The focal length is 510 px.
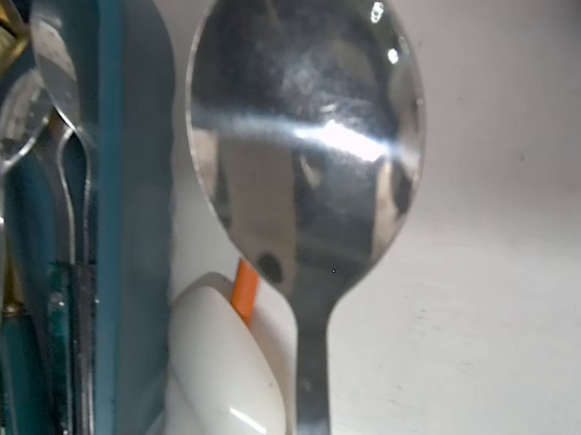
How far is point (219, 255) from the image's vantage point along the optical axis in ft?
0.62

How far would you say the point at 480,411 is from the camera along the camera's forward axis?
0.18 m

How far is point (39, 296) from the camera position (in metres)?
0.19

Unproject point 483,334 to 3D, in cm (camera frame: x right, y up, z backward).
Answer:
(6.8, -3.9, -17.8)

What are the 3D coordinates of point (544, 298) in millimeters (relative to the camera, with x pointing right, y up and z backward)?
(88, -26, -174)

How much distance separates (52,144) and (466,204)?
14.5 centimetres

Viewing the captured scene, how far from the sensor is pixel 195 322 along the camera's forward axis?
0.18m

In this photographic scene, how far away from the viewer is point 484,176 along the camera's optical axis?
0.17 metres

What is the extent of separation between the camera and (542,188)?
173 millimetres

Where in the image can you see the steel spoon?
(305, 102)

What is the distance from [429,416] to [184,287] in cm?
9.9

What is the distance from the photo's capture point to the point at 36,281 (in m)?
0.19

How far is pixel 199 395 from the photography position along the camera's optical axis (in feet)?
0.58

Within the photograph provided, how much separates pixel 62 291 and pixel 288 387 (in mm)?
88
